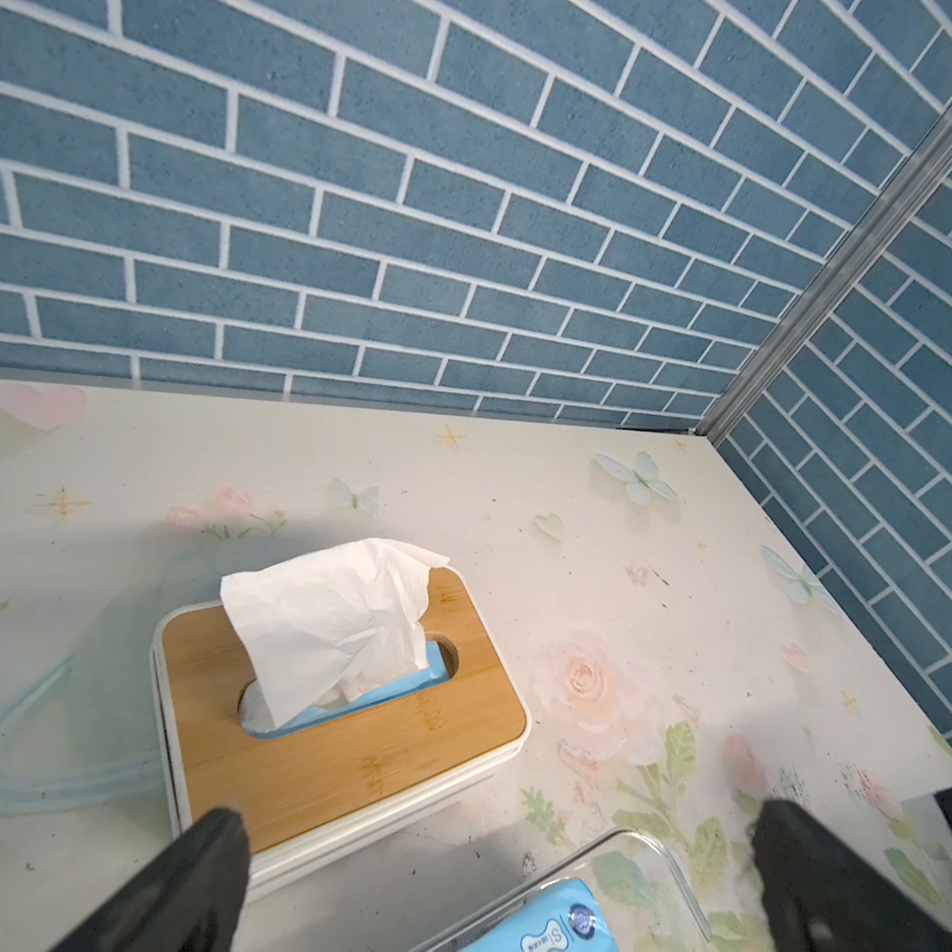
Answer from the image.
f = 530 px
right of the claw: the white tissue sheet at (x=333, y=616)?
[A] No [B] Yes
[A] No
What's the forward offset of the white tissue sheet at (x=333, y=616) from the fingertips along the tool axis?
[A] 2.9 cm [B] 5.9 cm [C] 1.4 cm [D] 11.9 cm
[D] 11.9 cm
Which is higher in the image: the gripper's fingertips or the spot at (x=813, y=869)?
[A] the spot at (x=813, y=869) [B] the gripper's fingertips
[B] the gripper's fingertips
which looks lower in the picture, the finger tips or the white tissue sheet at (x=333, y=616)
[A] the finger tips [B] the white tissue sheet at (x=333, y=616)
[A] the finger tips
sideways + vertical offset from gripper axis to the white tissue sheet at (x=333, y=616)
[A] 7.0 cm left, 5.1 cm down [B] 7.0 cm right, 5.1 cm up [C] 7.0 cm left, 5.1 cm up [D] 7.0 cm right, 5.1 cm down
[A] 7.0 cm left, 5.1 cm down
